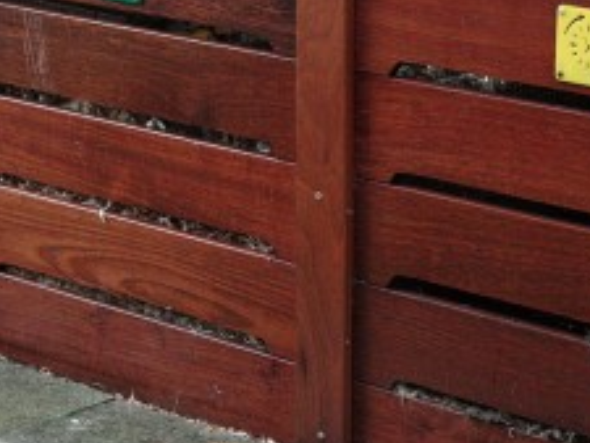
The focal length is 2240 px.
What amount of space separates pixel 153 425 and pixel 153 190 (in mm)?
406

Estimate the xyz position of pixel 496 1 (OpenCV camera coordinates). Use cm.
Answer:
(29, -32, 325)

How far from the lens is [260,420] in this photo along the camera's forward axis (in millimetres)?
3820

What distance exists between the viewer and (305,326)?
3655 mm

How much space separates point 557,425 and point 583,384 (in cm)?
9

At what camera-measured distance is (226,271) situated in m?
3.79

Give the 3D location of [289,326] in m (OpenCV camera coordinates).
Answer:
(-0.01, 0.17, 3.71)

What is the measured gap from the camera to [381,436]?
363cm

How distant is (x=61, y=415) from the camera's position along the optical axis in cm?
393

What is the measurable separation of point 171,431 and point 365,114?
0.71m

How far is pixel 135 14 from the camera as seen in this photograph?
3.90 m

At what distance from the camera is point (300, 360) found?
3685mm

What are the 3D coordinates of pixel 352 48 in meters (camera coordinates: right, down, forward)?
(0.09, -0.27, 3.47)

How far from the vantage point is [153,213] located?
12.8 ft

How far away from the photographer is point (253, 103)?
3662 mm

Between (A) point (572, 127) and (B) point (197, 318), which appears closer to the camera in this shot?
(A) point (572, 127)

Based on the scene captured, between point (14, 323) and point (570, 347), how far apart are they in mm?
1313

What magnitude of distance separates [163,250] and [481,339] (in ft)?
2.30

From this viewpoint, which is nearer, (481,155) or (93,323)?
(481,155)

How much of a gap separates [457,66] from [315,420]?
2.29 ft

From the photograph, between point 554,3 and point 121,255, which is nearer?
point 554,3
